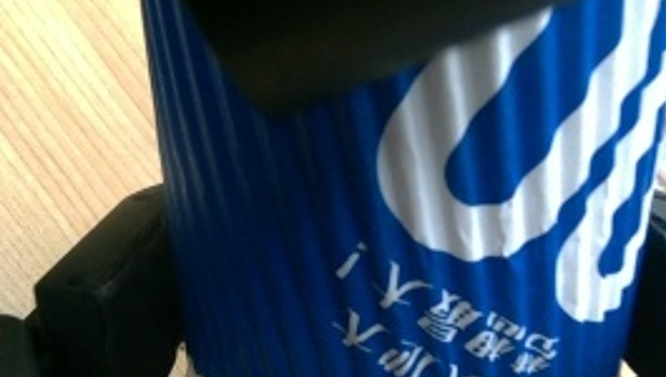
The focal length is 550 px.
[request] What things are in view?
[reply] A blue ribbed object with white markings, black gripper parts and a light wood-grain surface are in view.
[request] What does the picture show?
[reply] A close-up of a blue ribbed object, likely a paper cup, with a white curved design and upside-down Chinese characters, between black gripper parts over a light wooden surface.
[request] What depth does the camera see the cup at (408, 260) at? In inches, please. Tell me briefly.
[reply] Looks like 2.0 in.
